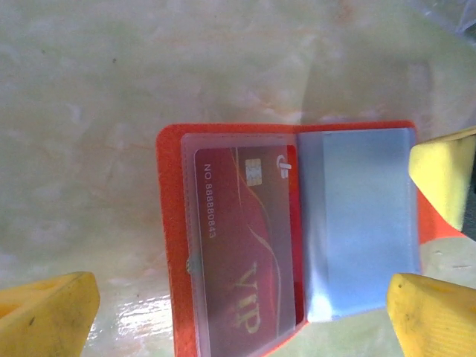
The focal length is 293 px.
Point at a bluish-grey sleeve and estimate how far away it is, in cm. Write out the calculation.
Pixel: (361, 224)
Opposite edges: (355, 129), (364, 311)
Size in pixels = √((364 − 355)² + (311 − 129)²) = 182 px
Real size ≈ 9.4 cm
Depth = focal length × real size / size in pixels = 293 × 9.4 / 182 = 15.1 cm
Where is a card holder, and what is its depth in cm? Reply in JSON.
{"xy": [170, 246], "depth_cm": 10.2}
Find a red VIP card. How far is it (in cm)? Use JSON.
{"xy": [239, 249], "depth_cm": 11.7}
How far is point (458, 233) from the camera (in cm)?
17.5
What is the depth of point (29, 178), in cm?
12.5
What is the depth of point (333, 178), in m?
0.146
